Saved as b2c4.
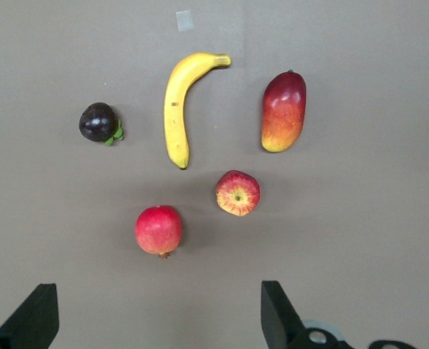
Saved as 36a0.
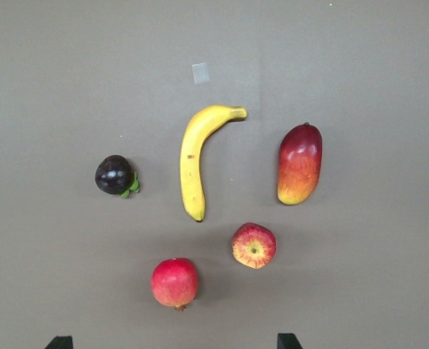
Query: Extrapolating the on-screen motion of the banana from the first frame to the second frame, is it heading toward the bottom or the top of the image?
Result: The bottom
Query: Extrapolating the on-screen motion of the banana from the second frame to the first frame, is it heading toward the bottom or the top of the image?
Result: The top
